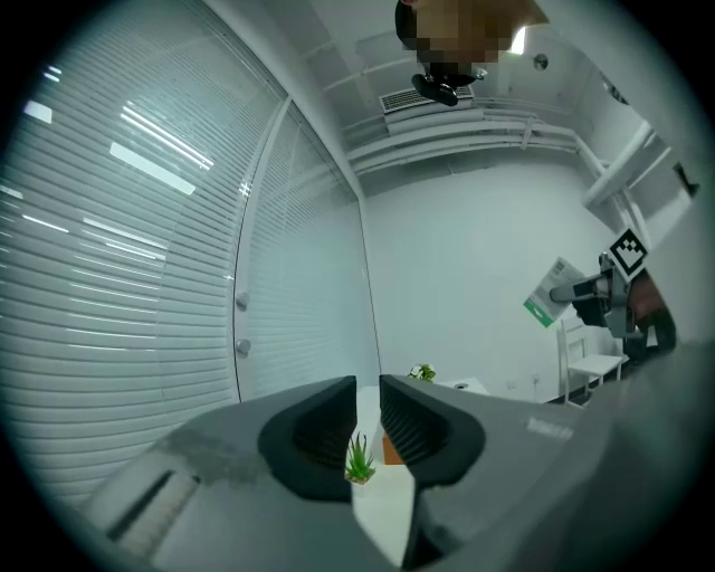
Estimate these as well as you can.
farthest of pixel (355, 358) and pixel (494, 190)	Pixel (494, 190)
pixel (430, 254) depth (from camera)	1194 mm
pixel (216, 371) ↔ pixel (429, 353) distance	1162 mm
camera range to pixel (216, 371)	251 mm
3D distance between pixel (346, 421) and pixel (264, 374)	379 mm
